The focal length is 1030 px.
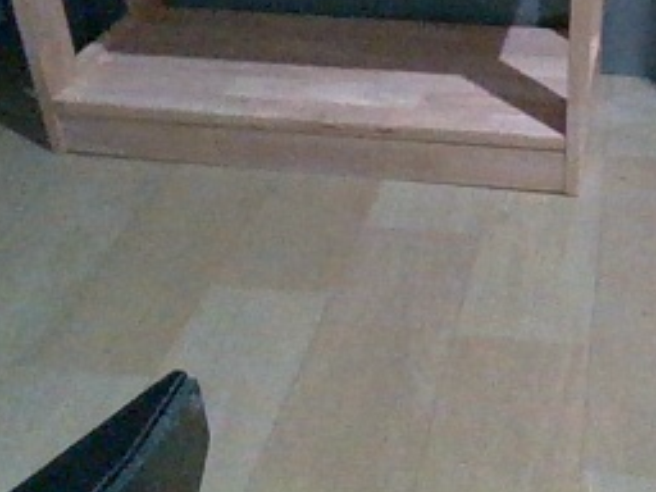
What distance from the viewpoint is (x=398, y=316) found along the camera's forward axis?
3.082ft

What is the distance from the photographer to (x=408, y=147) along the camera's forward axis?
1.12 meters

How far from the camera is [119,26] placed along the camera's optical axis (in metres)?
1.40

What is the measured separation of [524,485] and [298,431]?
0.608 ft

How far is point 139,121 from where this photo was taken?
120.0 cm

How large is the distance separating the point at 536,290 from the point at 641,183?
243 mm

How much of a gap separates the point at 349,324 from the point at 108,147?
44.4cm

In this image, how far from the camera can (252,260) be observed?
1038 mm

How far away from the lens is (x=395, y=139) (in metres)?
1.12

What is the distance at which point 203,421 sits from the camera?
109 mm

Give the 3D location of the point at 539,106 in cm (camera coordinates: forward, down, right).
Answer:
(114.9, -16.0, 24.1)

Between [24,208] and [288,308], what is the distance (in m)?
0.36

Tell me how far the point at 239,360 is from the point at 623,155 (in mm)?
526

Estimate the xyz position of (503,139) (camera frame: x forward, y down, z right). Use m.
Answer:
(1.093, -0.115, 0.190)

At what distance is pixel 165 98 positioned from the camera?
120.9cm

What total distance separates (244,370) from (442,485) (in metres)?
0.21

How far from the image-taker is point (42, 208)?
1.15m

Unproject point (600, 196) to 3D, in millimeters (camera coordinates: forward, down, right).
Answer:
(1084, -54, 296)
